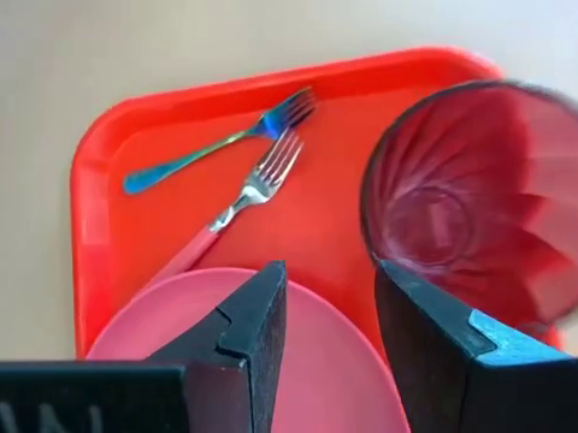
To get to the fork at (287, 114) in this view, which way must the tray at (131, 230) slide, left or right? right
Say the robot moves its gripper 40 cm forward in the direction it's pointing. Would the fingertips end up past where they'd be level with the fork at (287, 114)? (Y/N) Y
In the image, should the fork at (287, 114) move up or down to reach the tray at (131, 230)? down
